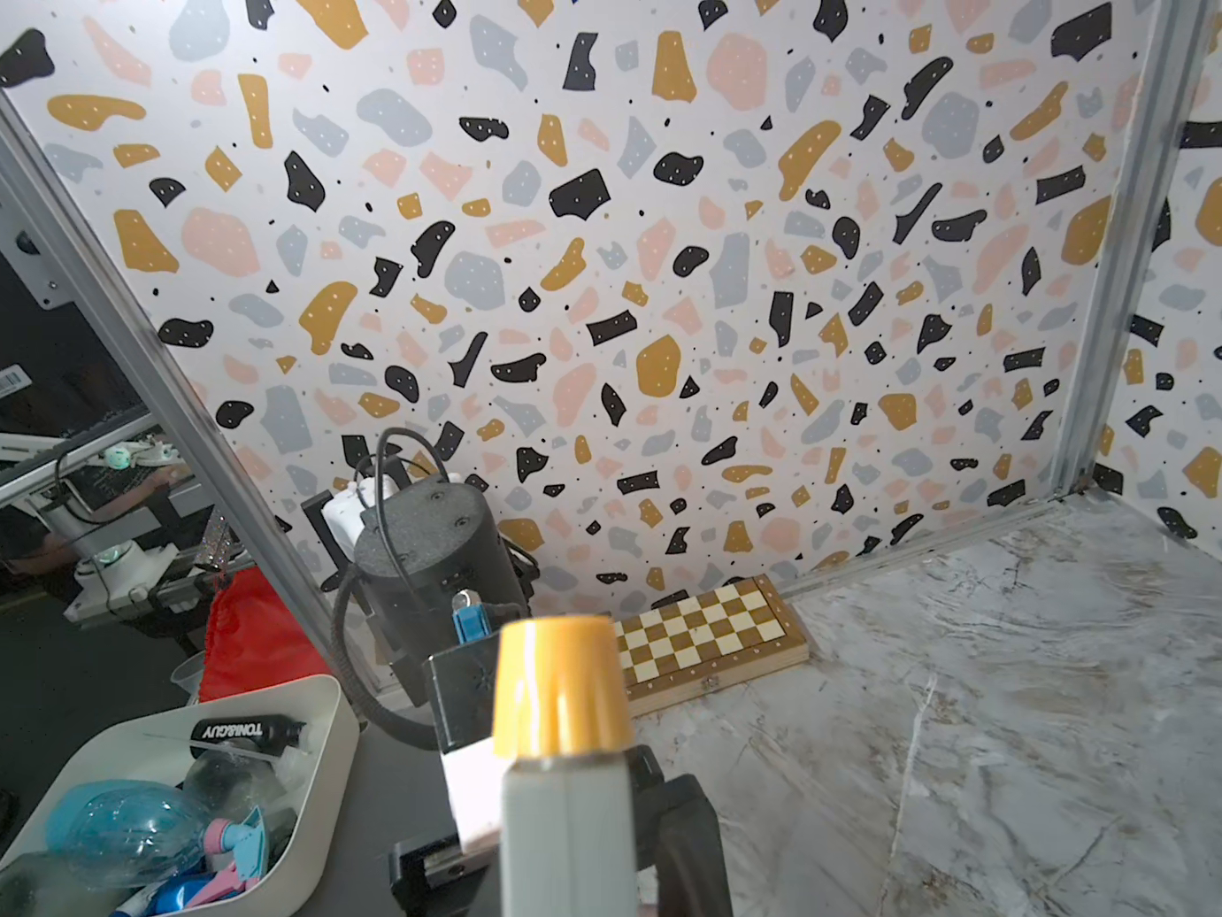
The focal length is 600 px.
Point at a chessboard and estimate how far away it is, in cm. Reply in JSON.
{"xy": [705, 643], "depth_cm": 70.7}
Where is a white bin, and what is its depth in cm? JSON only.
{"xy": [121, 754], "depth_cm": 74.8}
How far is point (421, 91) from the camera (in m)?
0.52
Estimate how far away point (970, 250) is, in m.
0.66
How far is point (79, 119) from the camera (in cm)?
47.9
